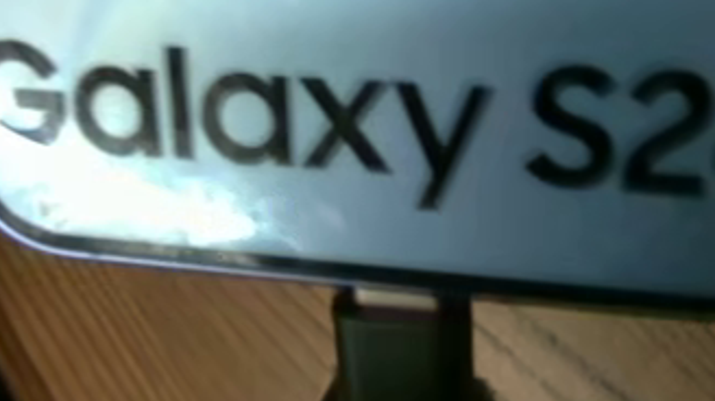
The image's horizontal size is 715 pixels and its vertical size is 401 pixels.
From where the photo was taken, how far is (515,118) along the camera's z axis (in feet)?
0.167

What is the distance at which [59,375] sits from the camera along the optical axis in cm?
27.8

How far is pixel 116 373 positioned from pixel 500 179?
0.233m

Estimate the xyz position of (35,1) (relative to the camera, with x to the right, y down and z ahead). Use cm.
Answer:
(-2.6, -1.6, 5.8)

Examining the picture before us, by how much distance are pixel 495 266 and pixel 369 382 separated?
0.063 ft

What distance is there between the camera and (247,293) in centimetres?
22.0

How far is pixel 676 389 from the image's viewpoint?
0.148 metres

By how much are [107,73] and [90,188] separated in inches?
0.41

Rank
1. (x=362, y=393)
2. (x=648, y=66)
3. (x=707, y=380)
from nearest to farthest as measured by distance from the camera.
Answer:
1. (x=648, y=66)
2. (x=362, y=393)
3. (x=707, y=380)

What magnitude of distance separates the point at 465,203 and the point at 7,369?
29.1cm

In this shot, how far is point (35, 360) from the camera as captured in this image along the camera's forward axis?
28.6 cm

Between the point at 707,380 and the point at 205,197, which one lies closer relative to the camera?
the point at 205,197

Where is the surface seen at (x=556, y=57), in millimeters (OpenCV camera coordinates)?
(14, -10, 48)

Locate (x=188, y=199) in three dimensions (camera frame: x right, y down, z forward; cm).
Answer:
(-1.4, 0.0, 6.1)

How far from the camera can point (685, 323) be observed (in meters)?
0.147

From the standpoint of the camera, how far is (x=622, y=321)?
154mm

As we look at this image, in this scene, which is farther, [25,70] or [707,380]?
[707,380]

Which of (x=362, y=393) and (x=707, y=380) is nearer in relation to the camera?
(x=362, y=393)

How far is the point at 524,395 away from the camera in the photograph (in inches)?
6.63

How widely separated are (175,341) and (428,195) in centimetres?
20.0

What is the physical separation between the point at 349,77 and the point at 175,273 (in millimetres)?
197

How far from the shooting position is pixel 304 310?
207mm

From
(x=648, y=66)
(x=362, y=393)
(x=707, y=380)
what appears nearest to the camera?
(x=648, y=66)
